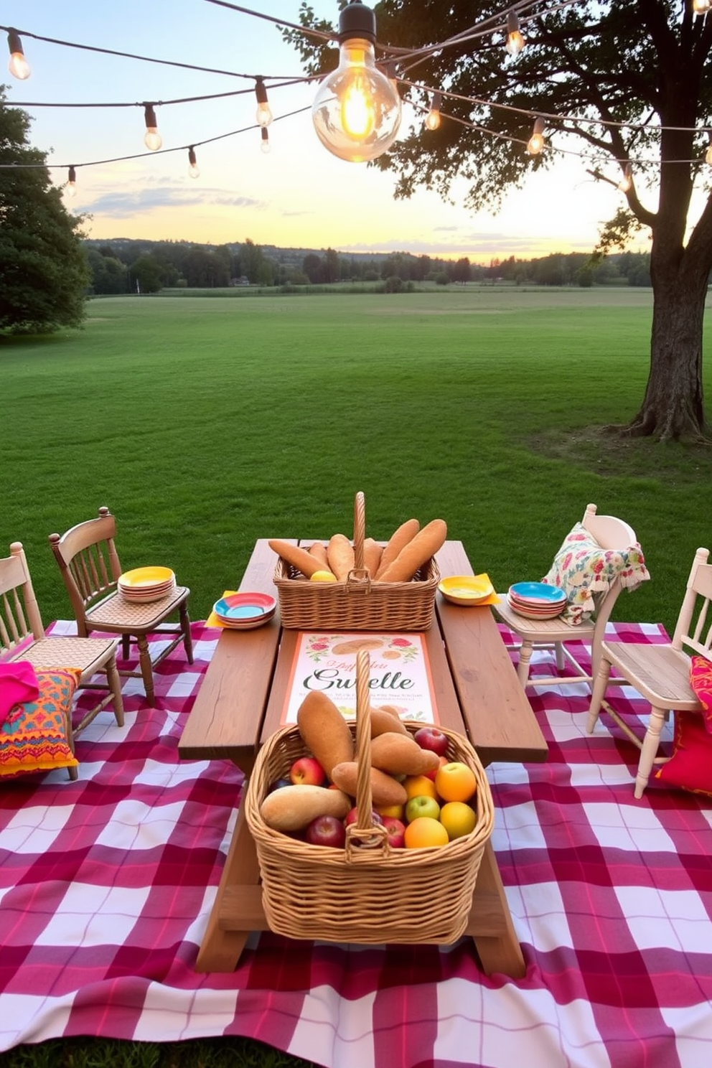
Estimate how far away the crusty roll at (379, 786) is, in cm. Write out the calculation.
Edges: (331, 771), (407, 799)
True span: about 22.3 cm
Apparent span = sqrt((407 - 331)^2 + (799 - 771)^2) = 81 px
Focal length: about 640 px
Depth = focal length * true span / apparent span = 640 * 22.3 / 81 = 176.2 cm
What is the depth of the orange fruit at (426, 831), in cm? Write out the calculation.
Edges: (404, 836), (448, 836)
True span: about 11.9 cm
Apparent span = 448 - 404 = 44 px
Depth = focal length * true span / apparent span = 640 * 11.9 / 44 = 173.1 cm
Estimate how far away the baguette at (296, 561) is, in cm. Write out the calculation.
Edges: (270, 539), (316, 572)
True span: about 26.8 cm
Apparent span = sqrt((316 - 270)^2 + (572 - 539)^2) = 57 px
Depth = focal length * true span / apparent span = 640 * 26.8 / 57 = 300.9 cm
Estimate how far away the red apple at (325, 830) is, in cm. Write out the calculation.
Edges: (305, 832), (345, 832)
True span: about 10.7 cm
Apparent span = 345 - 305 = 40 px
Depth = focal length * true span / apparent span = 640 * 10.7 / 40 = 171.2 cm
